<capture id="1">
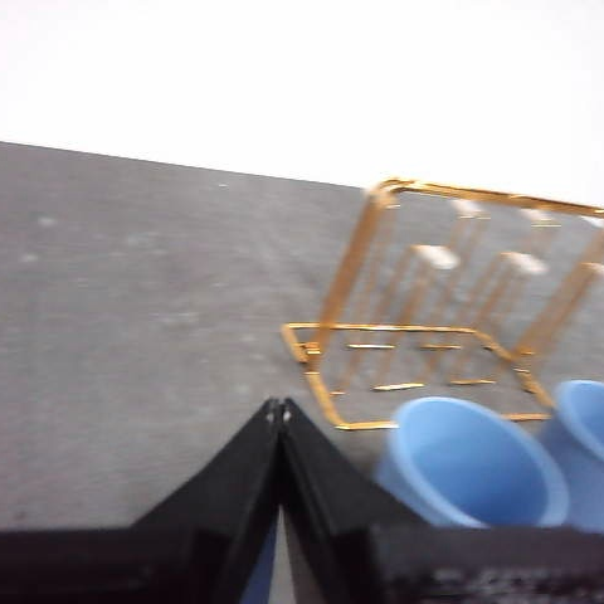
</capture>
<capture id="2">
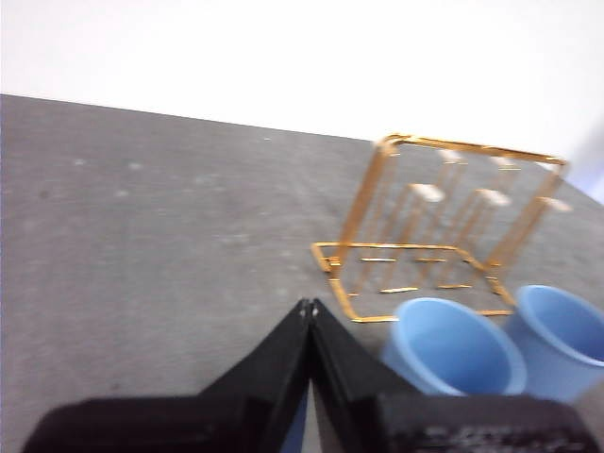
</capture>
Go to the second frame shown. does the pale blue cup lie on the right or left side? right
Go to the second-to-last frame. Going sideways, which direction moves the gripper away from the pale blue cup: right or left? left
